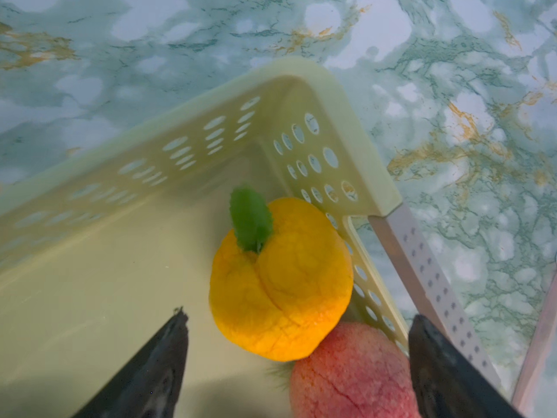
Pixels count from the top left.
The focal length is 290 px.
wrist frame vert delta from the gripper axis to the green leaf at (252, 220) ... Up: 1.4 centimeters.
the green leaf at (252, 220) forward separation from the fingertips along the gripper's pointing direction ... 3.7 centimeters.
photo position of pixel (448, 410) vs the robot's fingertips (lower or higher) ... Lower.
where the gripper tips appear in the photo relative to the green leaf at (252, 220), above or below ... Below.
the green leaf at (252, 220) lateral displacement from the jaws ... Left: 1.7 centimeters.
